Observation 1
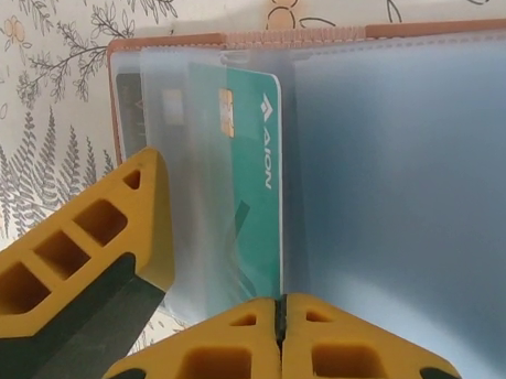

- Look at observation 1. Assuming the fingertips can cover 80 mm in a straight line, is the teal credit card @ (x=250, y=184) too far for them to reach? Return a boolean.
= false
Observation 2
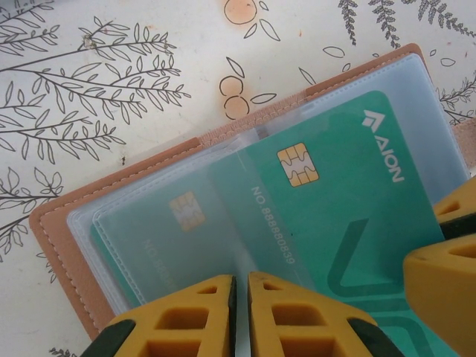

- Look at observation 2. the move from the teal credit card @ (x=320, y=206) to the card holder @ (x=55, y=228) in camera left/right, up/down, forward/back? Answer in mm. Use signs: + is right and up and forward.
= -80, -9, 16
